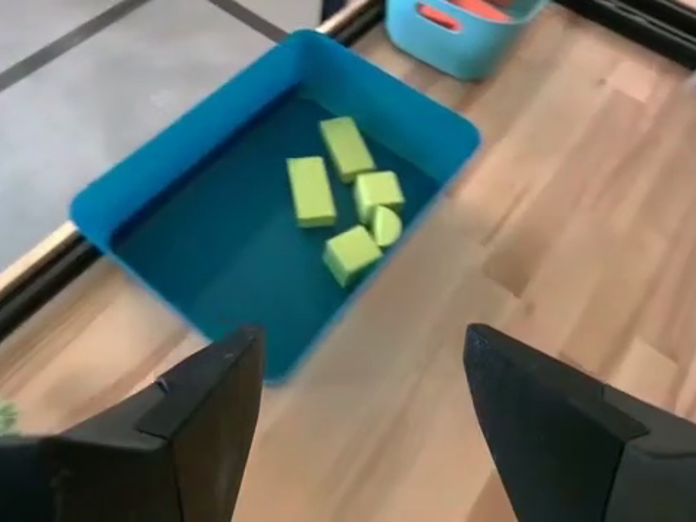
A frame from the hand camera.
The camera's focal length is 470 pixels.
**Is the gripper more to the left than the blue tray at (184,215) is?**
no

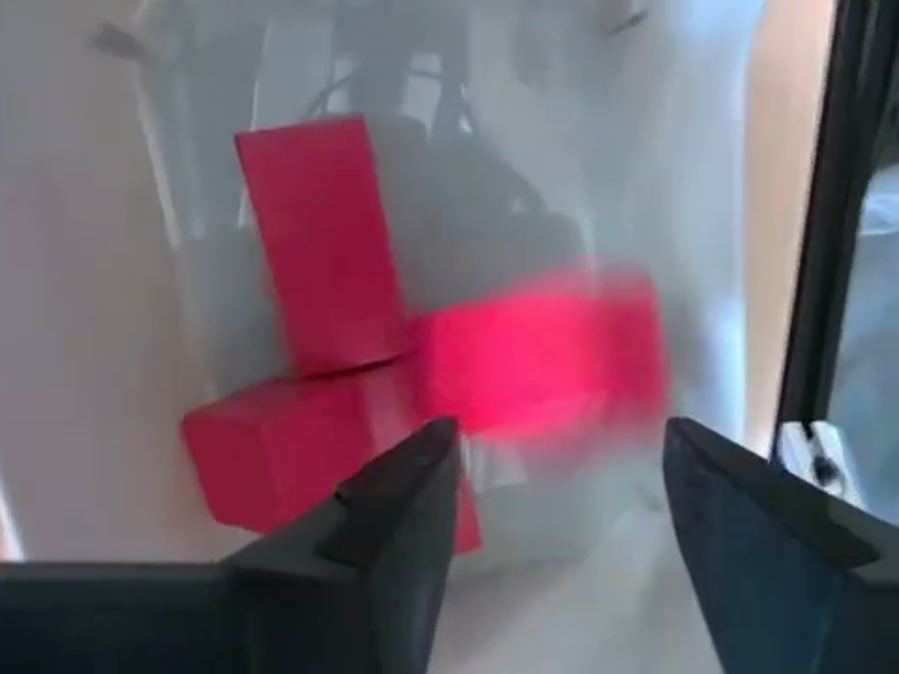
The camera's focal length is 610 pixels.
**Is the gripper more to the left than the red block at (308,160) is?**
no

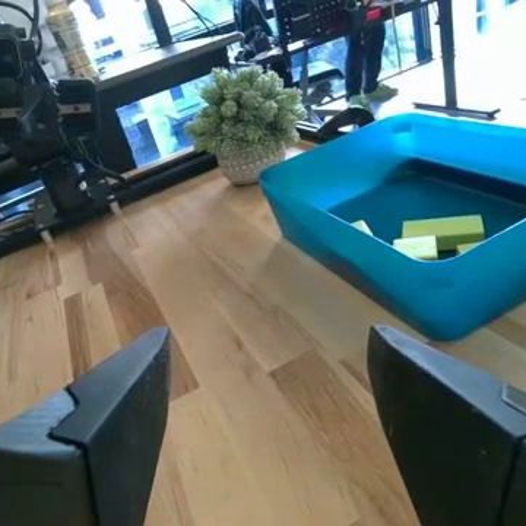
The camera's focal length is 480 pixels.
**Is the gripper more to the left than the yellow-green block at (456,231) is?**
yes

